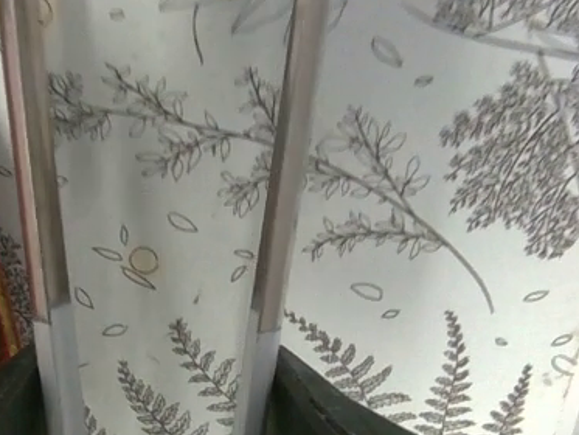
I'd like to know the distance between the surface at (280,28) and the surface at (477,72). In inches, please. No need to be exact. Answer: 2 in.
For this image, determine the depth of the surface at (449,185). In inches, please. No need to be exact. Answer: 7 in.
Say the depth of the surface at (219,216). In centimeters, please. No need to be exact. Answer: 17 cm.
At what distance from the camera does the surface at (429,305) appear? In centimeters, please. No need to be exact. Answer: 18 cm.
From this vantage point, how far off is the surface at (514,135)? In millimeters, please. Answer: 175 mm.
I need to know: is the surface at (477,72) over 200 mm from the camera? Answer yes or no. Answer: No.
